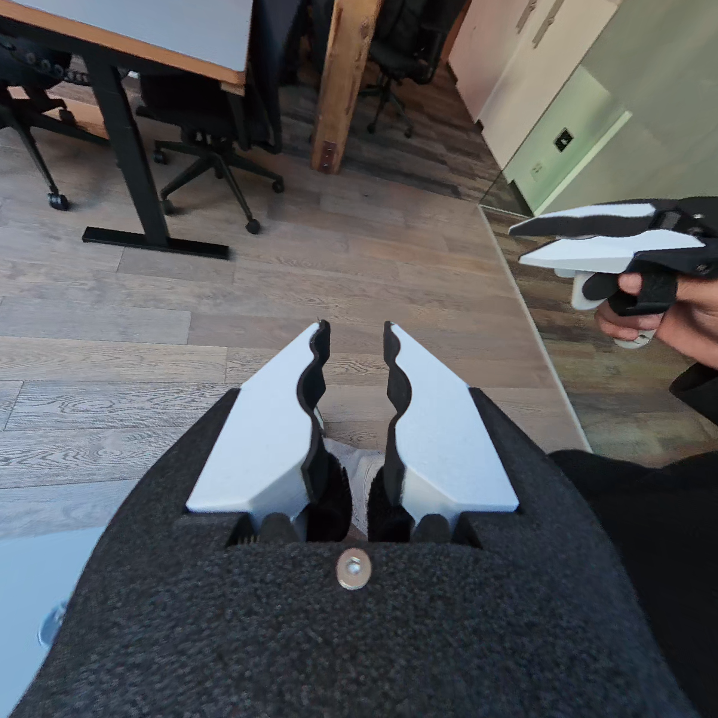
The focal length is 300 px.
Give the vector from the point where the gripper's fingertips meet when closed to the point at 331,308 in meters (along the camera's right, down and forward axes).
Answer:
(-0.139, -0.240, 1.373)

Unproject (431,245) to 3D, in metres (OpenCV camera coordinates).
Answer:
(0.491, -0.773, 2.045)

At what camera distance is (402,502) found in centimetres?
7.7

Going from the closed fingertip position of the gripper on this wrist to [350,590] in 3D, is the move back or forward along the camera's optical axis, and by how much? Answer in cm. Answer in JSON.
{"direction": "back", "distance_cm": 10.5}

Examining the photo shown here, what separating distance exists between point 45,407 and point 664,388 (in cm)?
336.9

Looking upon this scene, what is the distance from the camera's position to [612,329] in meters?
0.270

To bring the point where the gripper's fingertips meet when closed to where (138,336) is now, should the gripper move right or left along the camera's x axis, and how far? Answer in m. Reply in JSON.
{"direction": "left", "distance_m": 0.856}

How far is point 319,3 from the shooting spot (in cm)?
223.7

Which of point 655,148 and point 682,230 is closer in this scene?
point 682,230

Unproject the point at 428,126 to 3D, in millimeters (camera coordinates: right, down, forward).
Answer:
(686, -2298, 2979)

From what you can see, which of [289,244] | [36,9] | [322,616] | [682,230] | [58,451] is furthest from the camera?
[289,244]

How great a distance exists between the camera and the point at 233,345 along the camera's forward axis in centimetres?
127.3

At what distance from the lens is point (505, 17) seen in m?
3.049

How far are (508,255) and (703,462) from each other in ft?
7.888

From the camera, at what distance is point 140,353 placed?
1.140 meters

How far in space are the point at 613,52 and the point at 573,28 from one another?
1290 mm

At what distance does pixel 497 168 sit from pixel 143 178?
124.96 inches

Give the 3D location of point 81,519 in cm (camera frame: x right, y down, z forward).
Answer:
(-80.9, 46.8, 87.8)

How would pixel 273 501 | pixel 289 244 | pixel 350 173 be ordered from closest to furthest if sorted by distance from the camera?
pixel 273 501 < pixel 289 244 < pixel 350 173

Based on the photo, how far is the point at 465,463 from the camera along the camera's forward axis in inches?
2.83

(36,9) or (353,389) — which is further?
(353,389)

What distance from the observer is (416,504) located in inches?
2.80

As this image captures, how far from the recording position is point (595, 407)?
70.81 inches

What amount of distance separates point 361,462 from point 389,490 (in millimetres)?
664

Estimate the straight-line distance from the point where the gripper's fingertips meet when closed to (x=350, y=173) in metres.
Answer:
2.386

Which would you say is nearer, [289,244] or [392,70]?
[289,244]

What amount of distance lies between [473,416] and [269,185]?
2.103 meters
